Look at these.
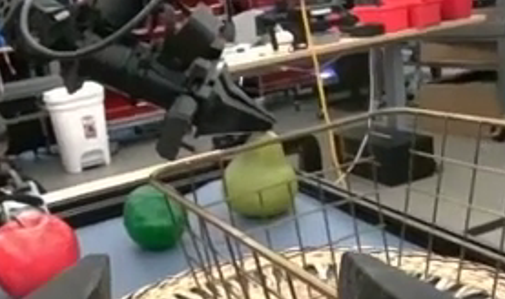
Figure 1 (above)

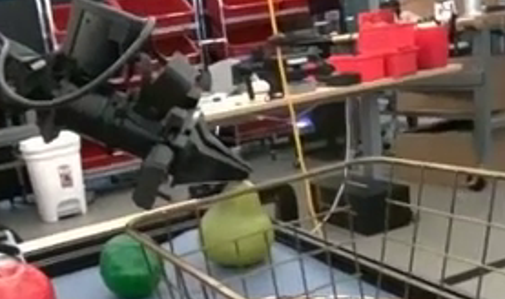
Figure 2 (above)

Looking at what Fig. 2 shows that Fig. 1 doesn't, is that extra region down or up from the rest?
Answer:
Up
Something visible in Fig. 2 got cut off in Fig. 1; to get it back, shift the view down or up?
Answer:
Up
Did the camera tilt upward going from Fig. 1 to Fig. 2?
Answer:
Yes
